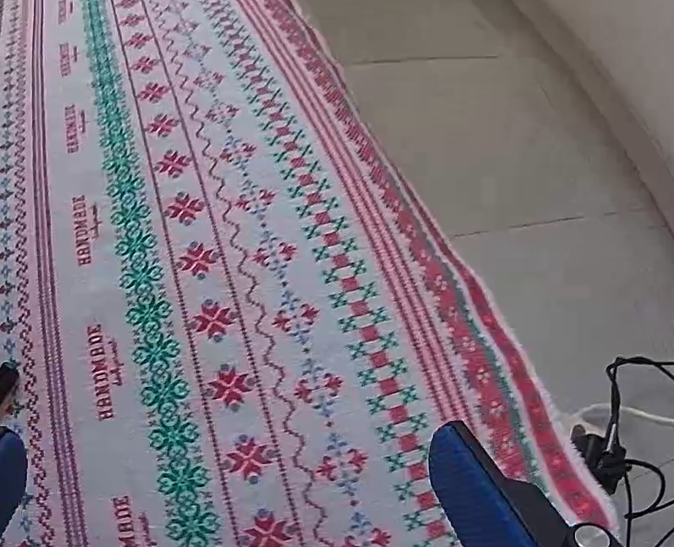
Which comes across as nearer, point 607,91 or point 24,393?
point 24,393

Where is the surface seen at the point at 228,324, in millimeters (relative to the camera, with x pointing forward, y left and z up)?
(202, 43, -20)

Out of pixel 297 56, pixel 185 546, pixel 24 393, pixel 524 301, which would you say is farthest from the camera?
pixel 524 301

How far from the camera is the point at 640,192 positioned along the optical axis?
2.041 feet

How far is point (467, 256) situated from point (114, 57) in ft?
1.297

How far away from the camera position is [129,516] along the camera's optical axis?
0.528ft

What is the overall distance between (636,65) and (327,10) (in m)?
0.469

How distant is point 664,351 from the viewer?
510 millimetres

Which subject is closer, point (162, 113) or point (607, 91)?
point (162, 113)

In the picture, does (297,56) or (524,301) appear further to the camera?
(524,301)

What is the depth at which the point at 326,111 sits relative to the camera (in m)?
0.265

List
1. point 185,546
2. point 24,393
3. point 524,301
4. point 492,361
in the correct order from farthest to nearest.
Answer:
point 524,301
point 492,361
point 24,393
point 185,546

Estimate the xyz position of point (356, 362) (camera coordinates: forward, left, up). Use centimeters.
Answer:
(19.7, -0.8, -3.4)

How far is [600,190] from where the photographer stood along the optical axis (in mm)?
613

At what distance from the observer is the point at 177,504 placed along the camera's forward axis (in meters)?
0.166

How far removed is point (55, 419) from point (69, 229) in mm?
91

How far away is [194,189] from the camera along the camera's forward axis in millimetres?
234

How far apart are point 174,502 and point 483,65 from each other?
72.3 cm

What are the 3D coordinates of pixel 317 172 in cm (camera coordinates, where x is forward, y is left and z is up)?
(24.1, 0.8, 4.7)

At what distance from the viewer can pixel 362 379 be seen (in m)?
0.194

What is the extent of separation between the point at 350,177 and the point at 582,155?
0.532 metres

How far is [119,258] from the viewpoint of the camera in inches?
8.38

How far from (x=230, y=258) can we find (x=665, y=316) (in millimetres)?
546
